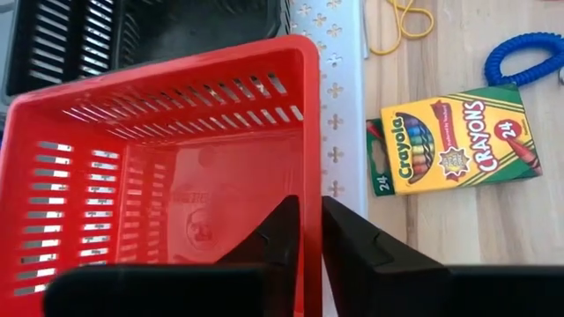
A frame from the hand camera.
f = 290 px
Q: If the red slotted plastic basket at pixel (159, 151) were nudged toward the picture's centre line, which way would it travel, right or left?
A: Right
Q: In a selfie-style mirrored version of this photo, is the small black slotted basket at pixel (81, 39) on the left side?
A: No
